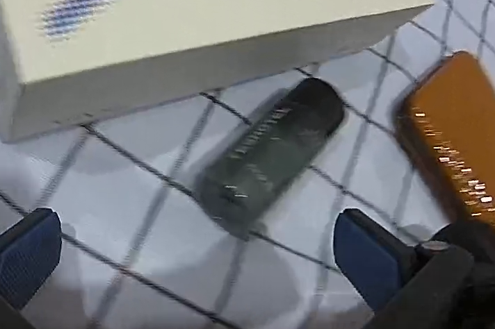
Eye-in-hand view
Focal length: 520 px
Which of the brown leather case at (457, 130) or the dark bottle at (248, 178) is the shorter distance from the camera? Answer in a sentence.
It's the dark bottle.
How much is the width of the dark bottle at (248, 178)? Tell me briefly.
2.5 centimetres, roughly.
